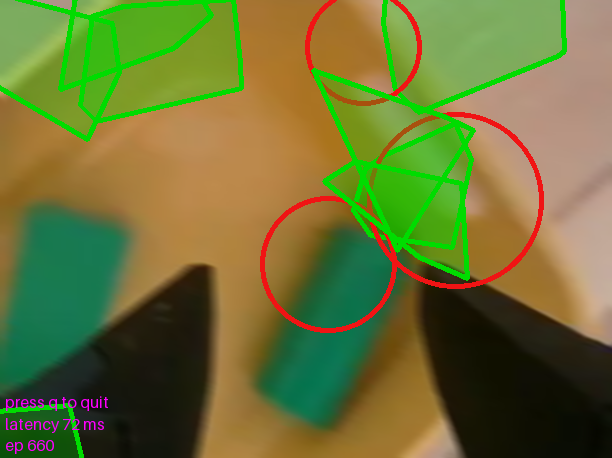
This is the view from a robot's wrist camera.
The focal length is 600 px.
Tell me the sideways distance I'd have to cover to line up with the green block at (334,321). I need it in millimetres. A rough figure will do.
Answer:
right 14 mm
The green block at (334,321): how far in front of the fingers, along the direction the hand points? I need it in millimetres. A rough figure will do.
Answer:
64 mm
